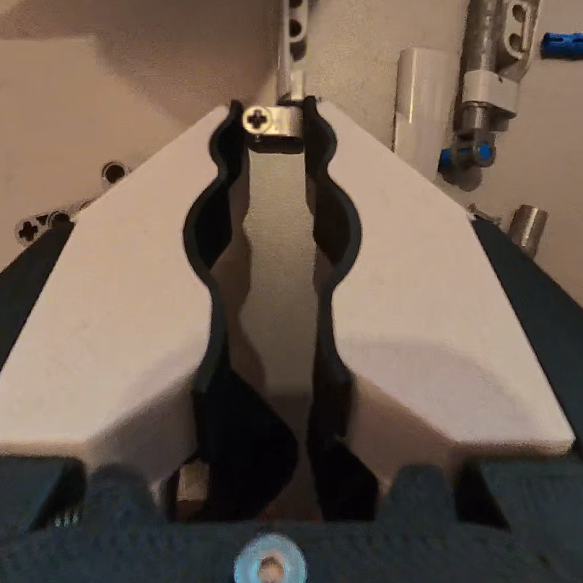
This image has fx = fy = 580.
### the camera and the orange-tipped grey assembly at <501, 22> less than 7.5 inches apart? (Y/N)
Y

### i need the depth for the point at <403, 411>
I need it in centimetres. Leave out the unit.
7.1

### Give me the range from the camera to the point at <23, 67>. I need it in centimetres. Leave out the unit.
14.6

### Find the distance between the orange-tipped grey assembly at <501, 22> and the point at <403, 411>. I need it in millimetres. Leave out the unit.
112

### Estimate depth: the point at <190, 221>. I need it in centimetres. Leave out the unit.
9.4

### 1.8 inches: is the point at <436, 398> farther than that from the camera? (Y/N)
Y

